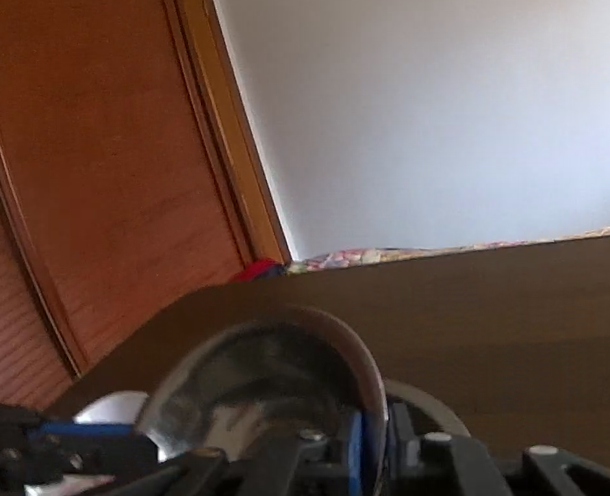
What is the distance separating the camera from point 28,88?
931mm

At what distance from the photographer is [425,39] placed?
1.829 m

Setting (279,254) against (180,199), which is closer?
(180,199)

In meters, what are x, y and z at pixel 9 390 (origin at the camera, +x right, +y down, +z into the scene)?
(-0.631, 0.268, 0.835)

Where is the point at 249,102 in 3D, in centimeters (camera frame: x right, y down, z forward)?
(-29.7, -74.0, 236.6)

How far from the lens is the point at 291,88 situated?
2.224 metres

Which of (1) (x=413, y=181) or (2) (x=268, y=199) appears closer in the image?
(1) (x=413, y=181)

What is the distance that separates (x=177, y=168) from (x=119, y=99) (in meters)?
0.263

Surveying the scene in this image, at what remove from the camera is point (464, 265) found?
402 millimetres

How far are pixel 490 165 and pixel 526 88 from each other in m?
0.366

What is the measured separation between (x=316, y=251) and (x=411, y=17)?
1255 millimetres

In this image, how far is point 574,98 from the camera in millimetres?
1606

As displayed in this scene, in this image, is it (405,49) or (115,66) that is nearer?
(115,66)

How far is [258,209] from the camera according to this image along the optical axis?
2376 millimetres

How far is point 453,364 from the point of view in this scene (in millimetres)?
270

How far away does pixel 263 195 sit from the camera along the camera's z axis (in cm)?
241.8

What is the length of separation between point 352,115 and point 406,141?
0.922 ft

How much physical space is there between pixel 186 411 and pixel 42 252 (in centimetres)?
93.0

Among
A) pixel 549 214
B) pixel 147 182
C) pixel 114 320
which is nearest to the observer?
pixel 114 320

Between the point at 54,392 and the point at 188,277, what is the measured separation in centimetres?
50.3

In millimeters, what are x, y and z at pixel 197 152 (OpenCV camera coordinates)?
(-319, -283, 1376)

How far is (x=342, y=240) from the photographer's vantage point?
2398mm

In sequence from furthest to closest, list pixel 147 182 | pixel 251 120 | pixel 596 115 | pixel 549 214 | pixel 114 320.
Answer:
pixel 251 120, pixel 549 214, pixel 596 115, pixel 147 182, pixel 114 320
